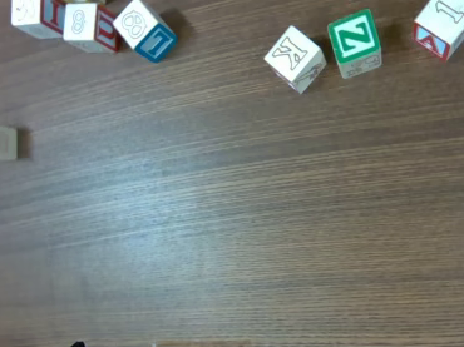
Please tell me the depth of the green cube at (354, 30) as seen from the camera.
[A] 10.6 in
[B] 44.0 in
[C] 21.6 in
[A]
Jaw opening for the cream cube at (295, 58)?
[A] 1.0 in
[B] 2.1 in
[C] 1.4 in
[C]
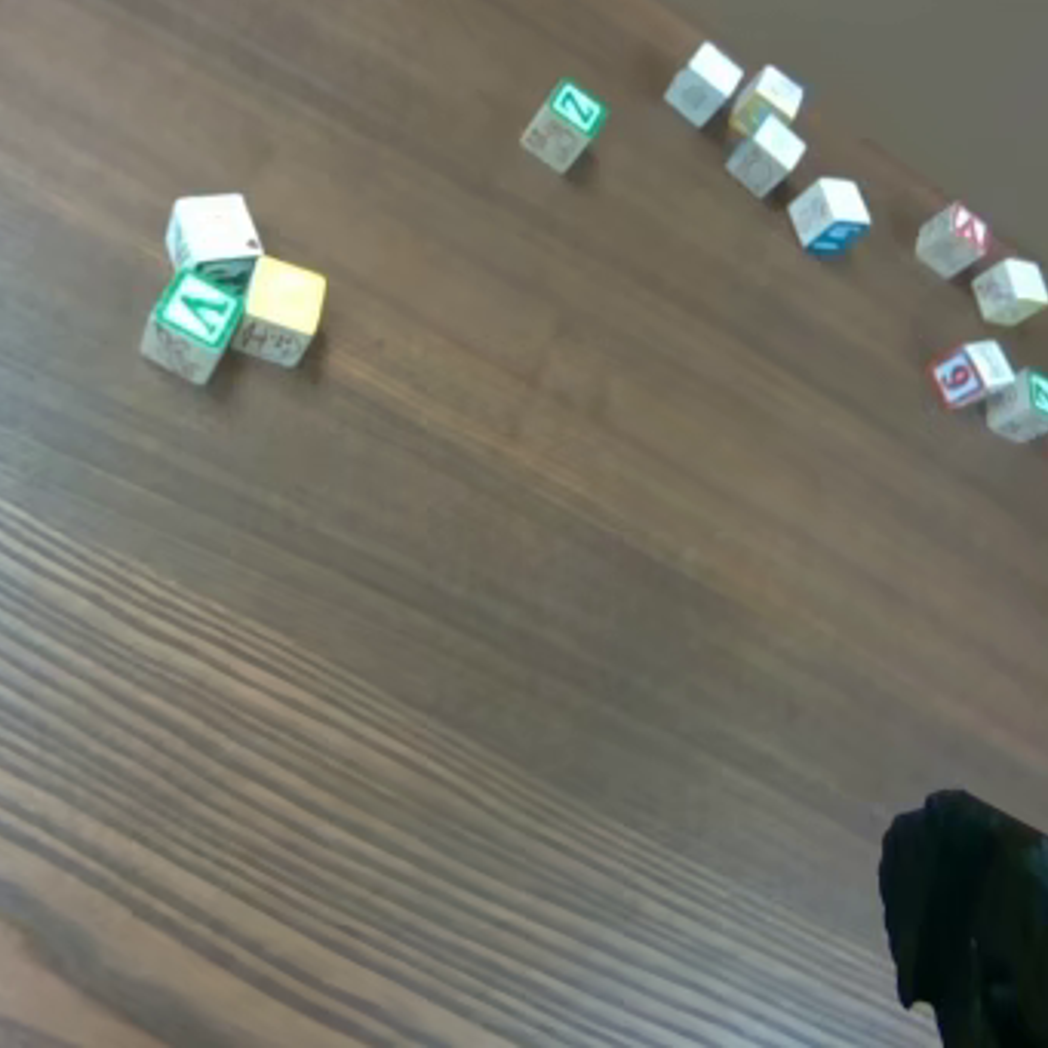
Please tell me the depth of the pale cube at (213, 232) as seen from the camera.
[A] 16.2 in
[B] 8.6 in
[C] 30.5 in
[A]
Jaw opening for the square yellow-faced cube at (287, 290)?
[A] 2.3 in
[B] 1.2 in
[B]
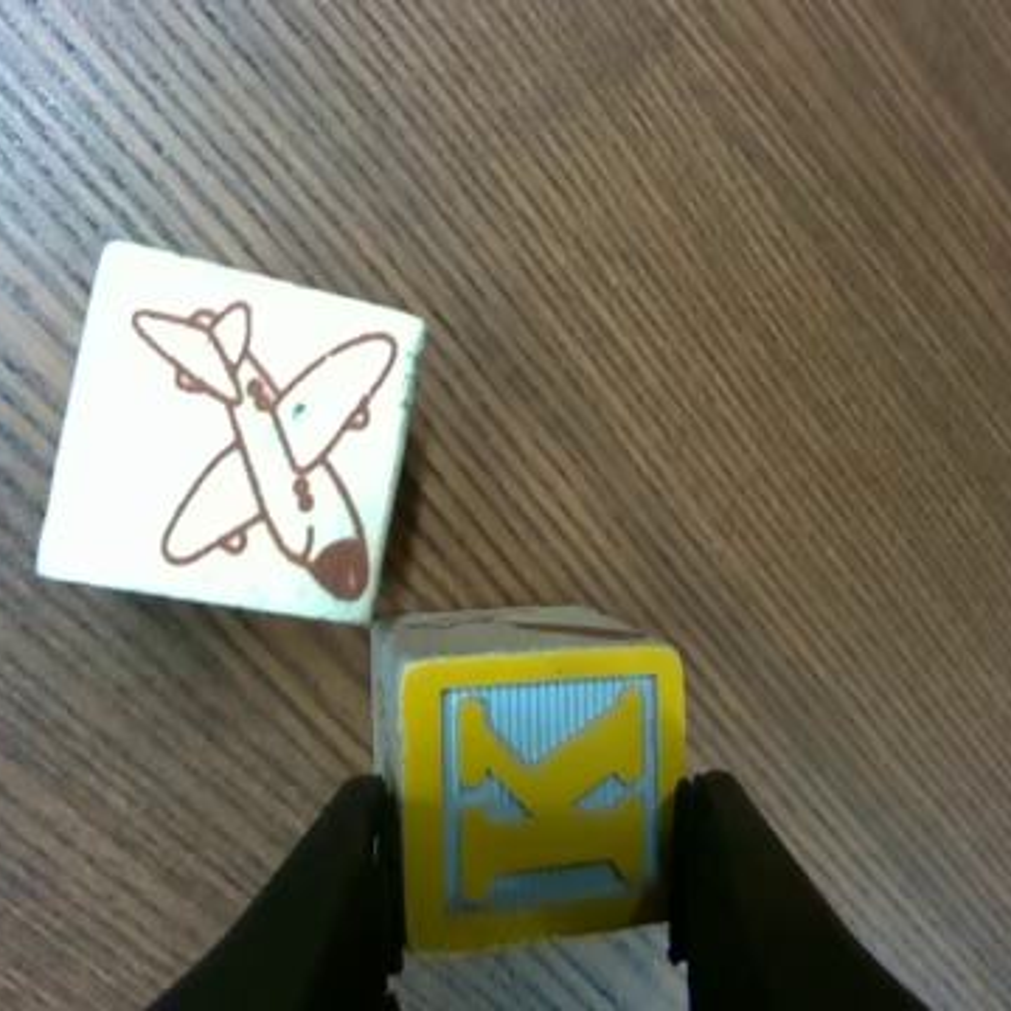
Please tell me the depth of the cream cube at (242, 380) as seen from the camera.
[A] 11.7 in
[B] 6.2 in
[C] 3.2 in
[D] 1.7 in
[C]
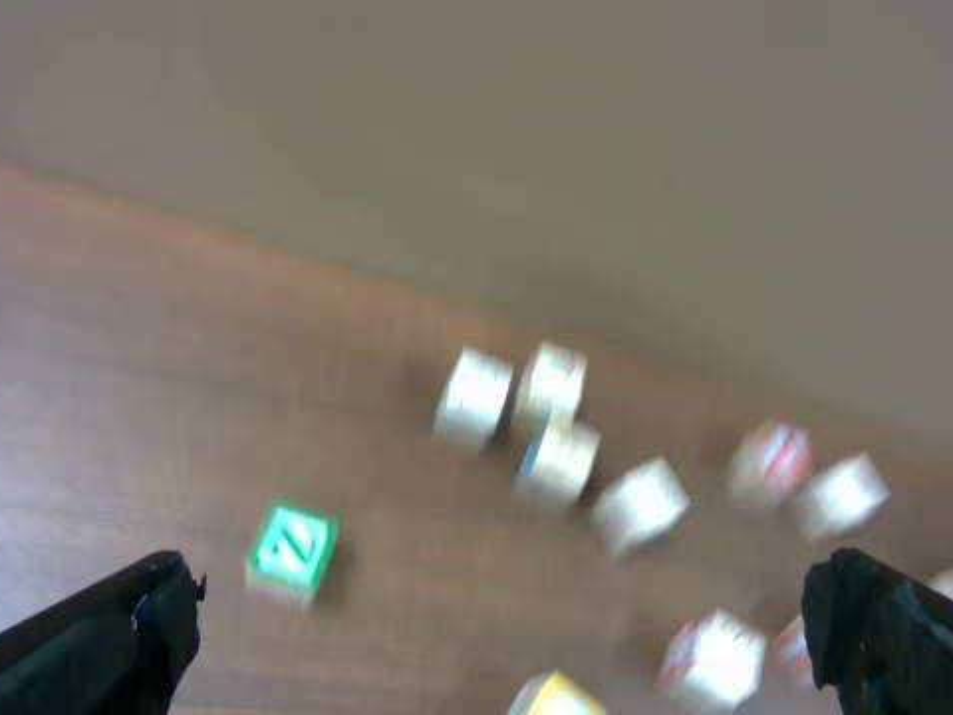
Please tell me the depth of the cream cube at (842, 495) as seen from the camera.
[A] 16.0 in
[B] 31.0 in
[A]
